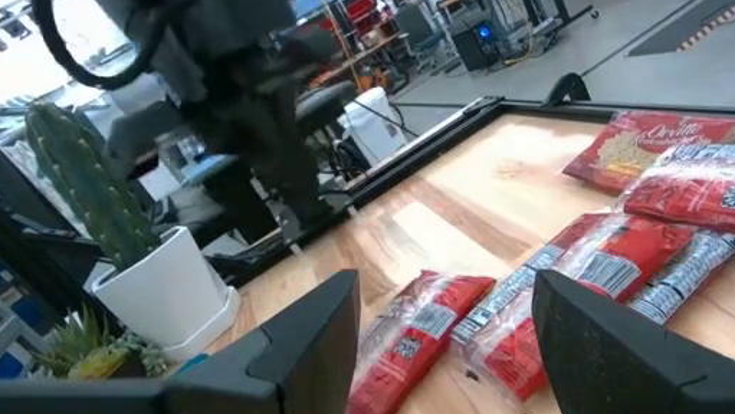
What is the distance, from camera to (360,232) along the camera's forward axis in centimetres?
65.3

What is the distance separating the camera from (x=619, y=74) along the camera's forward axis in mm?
2638

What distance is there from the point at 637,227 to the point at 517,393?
14.2cm

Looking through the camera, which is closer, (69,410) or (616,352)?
(69,410)

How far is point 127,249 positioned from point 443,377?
1.474 feet

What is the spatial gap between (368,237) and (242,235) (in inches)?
27.69

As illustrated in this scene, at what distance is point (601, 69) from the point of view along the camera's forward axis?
110.58 inches

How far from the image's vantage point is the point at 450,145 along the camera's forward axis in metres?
0.75

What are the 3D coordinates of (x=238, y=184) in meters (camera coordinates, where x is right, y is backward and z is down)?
(-0.327, -1.212, -0.057)

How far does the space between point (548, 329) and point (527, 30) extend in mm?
4268

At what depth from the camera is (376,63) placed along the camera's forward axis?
4843mm

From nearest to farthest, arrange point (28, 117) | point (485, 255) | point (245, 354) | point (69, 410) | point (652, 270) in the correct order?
point (69, 410), point (245, 354), point (652, 270), point (485, 255), point (28, 117)

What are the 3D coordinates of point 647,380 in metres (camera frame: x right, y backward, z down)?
(0.040, -0.062, 0.024)

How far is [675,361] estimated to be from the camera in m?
0.06

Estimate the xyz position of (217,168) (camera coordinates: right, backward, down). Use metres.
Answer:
(-0.376, -1.208, -0.096)

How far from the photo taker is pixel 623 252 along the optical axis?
0.29 m

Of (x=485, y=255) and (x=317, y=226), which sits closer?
(x=485, y=255)

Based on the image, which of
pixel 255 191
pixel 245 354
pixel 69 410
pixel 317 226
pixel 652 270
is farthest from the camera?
pixel 255 191

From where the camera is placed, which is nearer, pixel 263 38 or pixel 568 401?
pixel 568 401

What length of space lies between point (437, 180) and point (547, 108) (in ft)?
0.63

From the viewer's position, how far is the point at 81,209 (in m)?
0.58

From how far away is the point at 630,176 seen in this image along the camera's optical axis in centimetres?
37.9

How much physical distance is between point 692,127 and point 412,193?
373mm
